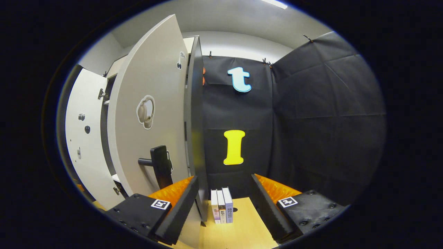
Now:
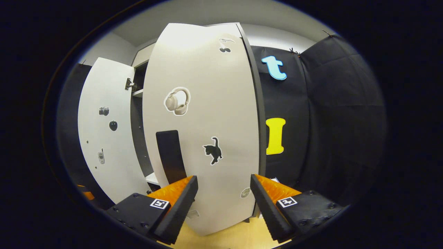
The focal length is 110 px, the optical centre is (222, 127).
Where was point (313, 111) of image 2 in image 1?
[277, 123]
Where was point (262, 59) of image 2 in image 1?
[228, 71]
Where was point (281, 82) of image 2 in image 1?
[244, 95]
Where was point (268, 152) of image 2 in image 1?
[226, 162]
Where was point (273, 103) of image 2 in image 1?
[232, 116]
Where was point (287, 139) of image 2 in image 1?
[247, 151]
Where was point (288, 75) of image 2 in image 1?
[253, 87]
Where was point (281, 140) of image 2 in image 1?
[241, 151]
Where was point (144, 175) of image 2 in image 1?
[111, 173]
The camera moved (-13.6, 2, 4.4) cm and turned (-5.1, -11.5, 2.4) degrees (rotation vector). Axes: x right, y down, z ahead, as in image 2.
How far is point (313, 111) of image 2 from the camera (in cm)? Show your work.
In image 1: (277, 123)
Lens distortion: too large to triangulate
Depth by eye: about 64.0 cm
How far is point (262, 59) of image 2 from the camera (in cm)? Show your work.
In image 1: (228, 71)
Lens distortion: too large to triangulate
Depth by eye: about 68.2 cm
